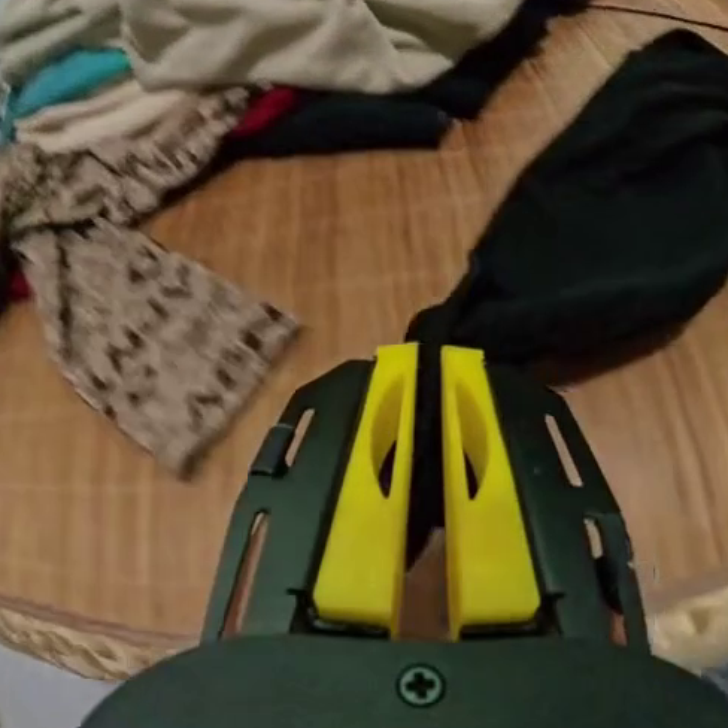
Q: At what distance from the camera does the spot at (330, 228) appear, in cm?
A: about 38.1 centimeters
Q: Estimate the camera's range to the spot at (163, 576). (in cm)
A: about 28.5 centimeters
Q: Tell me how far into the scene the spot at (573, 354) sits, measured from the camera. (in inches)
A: about 11.4 inches
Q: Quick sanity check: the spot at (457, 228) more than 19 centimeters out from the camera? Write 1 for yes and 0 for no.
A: 1
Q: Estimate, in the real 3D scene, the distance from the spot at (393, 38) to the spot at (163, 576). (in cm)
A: about 54.6 centimeters
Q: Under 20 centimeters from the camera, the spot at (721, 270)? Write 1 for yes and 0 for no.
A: 0
